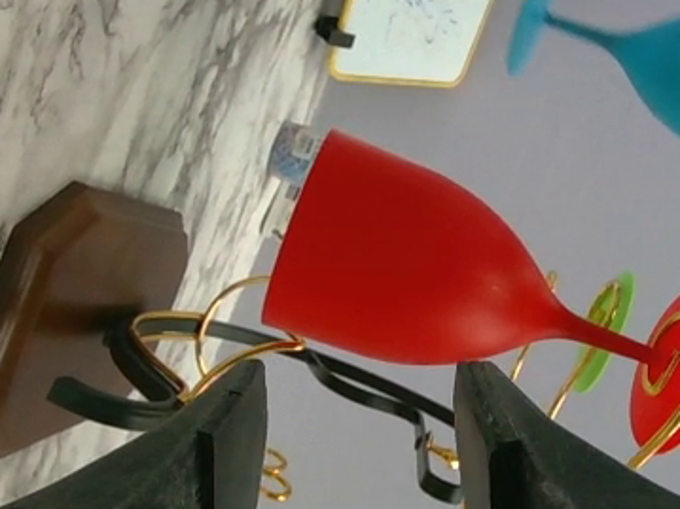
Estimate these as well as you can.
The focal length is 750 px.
Does the spot at (4, 118) lie farther from the camera than the spot at (340, 42)?
Answer: no
Next, the distance between the spot at (679, 368) and the spot at (340, 42). (Unit: cm)
Answer: 47.7 centimetres
Is it the spot at (679, 368) or the spot at (637, 315) that's closer to the camera?
Answer: the spot at (679, 368)
What's the z-distance of the spot at (105, 468) from the camera? (Unit: cm)
Answer: 9.3 centimetres
